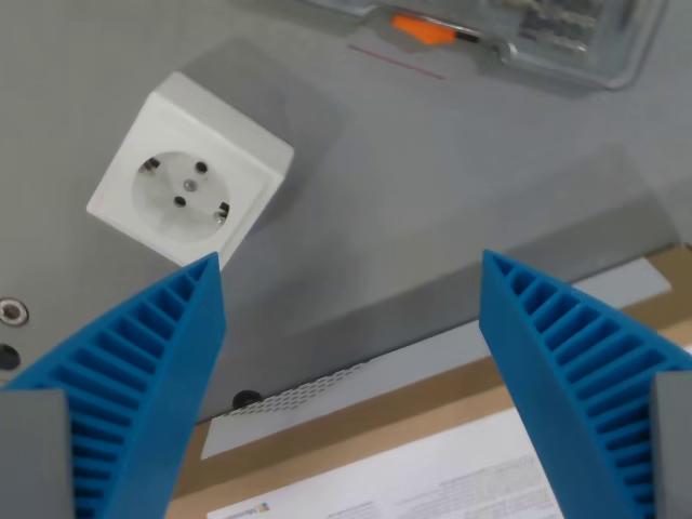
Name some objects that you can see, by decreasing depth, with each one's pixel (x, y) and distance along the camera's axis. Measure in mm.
1. cardboard box: [458, 396]; 302 mm
2. white power socket: [193, 173]; 283 mm
3. clear plastic case: [603, 43]; 275 mm

